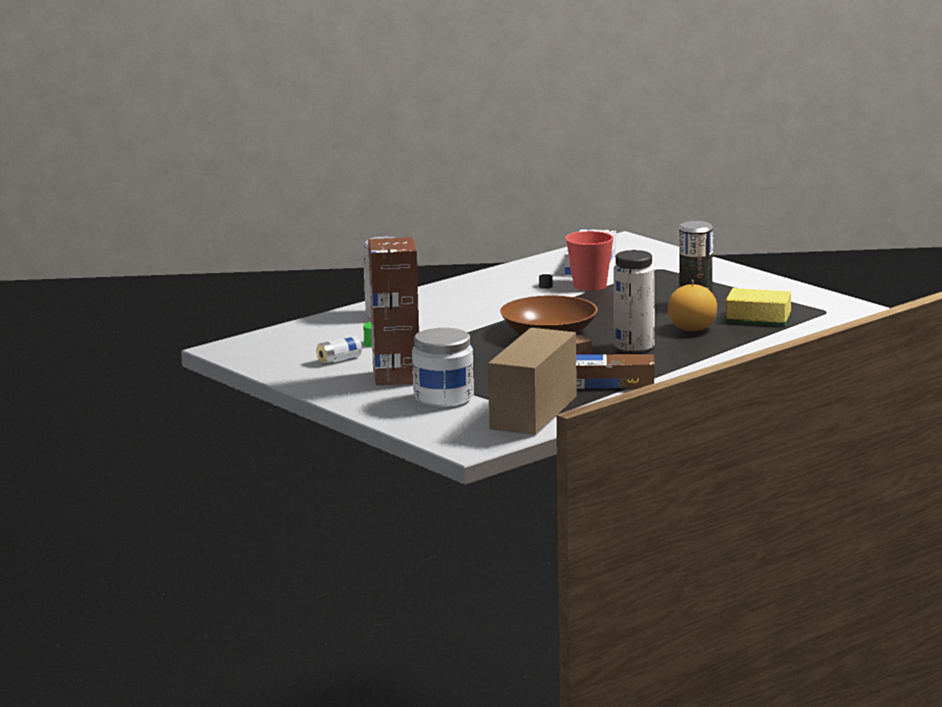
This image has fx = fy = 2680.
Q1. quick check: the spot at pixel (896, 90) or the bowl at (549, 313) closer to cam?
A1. bowl at (549, 313)

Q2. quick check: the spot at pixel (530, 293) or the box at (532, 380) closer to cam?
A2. box at (532, 380)

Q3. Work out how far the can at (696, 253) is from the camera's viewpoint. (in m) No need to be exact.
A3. 4.2

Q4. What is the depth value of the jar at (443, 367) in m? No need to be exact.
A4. 3.8

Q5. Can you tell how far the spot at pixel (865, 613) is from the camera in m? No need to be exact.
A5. 3.9

